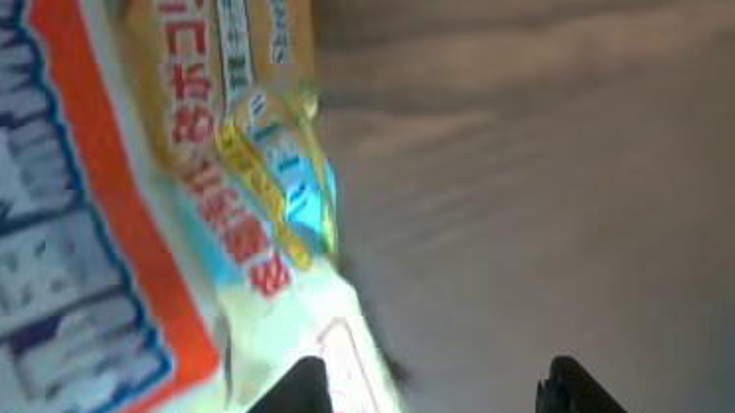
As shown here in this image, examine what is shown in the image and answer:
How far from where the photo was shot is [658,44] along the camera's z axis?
0.190 m

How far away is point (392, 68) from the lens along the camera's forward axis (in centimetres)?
15.8

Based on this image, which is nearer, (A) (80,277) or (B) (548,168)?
(A) (80,277)

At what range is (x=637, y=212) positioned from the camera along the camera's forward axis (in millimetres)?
200

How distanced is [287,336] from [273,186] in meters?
0.028

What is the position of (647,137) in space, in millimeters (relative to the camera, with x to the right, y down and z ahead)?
(89, -22, 195)

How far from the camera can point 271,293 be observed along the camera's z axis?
120 millimetres

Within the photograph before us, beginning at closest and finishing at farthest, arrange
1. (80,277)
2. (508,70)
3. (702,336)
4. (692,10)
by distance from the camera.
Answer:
1. (80,277)
2. (508,70)
3. (692,10)
4. (702,336)

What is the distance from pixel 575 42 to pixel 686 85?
49 millimetres

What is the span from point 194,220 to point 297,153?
0.076 ft

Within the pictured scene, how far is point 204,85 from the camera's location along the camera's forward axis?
0.371 feet

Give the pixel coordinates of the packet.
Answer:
[32, 208]

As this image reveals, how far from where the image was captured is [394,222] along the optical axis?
167 millimetres

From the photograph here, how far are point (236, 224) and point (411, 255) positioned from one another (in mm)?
66

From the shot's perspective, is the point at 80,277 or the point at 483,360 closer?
the point at 80,277

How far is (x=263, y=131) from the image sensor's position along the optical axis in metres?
0.119

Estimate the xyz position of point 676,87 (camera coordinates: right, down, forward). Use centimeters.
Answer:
(10.0, -3.8, 19.6)

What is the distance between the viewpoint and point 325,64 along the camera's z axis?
151 millimetres
